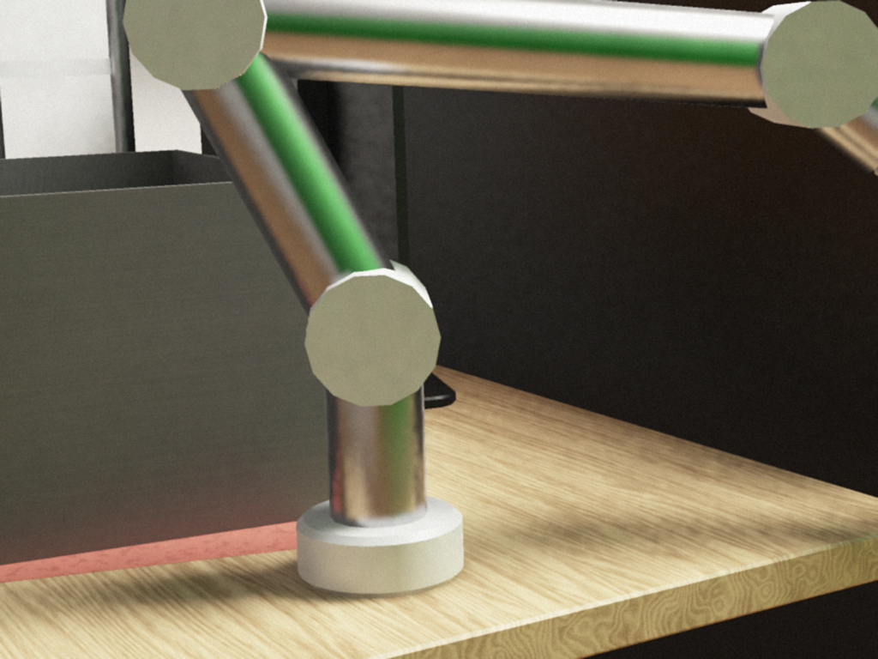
- Is pixel (327, 220) set back farther from the camera than pixel (772, 432)?
- No.
- How far is it from pixel (772, 432) over to pixel (378, 244)?
- 21.5 inches.
- How far off is pixel (758, 334) from whoever took this picture?
- 51.4 inches.
- Any idea how far pixel (327, 220) is from pixel (373, 361)?
- 3.2 inches.
